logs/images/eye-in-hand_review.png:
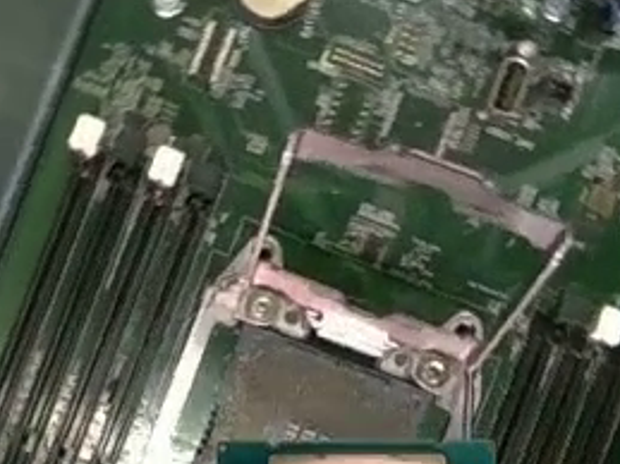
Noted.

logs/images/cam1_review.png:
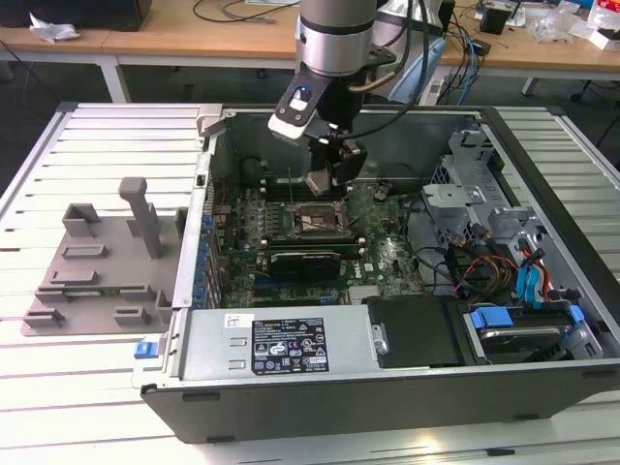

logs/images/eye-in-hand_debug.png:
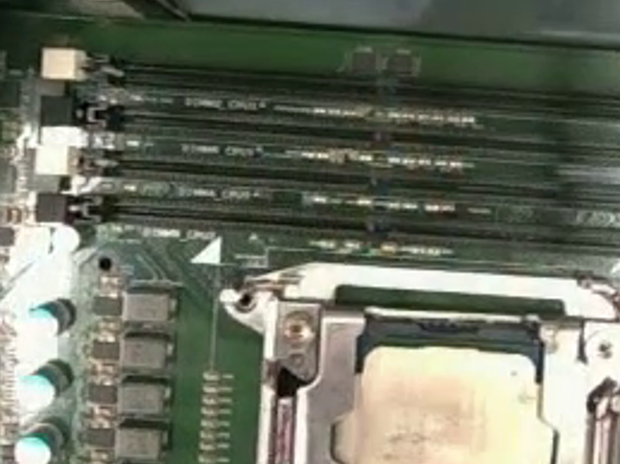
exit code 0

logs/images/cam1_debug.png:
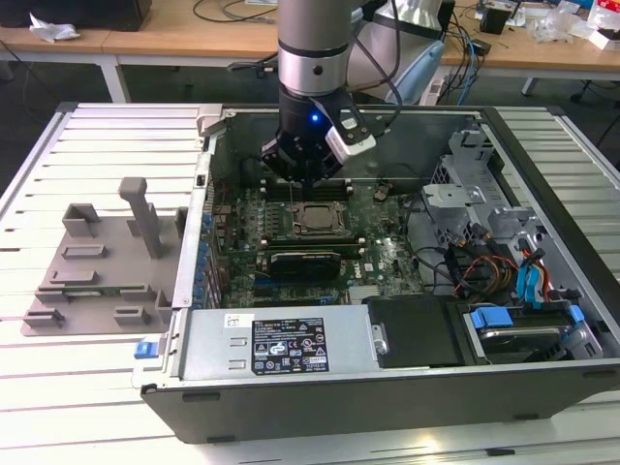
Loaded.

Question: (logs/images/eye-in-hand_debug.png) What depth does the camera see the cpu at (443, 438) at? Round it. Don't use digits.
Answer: Twenty-two centimetres

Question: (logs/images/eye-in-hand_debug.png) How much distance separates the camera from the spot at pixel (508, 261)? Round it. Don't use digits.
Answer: Twenty-two centimetres

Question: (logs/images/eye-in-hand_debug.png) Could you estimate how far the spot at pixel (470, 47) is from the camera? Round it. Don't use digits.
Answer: Twenty-two centimetres

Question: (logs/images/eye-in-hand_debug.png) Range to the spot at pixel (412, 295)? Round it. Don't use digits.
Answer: Twenty-two centimetres

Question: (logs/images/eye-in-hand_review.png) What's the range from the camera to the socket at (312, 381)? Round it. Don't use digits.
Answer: Twenty-five centimetres

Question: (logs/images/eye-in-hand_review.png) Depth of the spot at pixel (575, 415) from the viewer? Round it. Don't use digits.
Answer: Twenty-five centimetres

